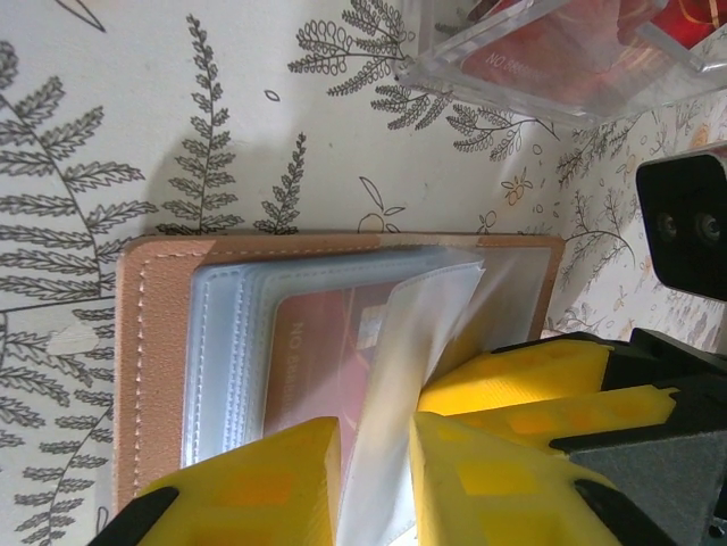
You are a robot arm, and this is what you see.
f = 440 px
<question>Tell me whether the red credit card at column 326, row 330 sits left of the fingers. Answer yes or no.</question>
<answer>Yes</answer>
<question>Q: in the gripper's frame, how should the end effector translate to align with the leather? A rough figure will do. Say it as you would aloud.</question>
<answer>Four centimetres to the left, then four centimetres up</answer>
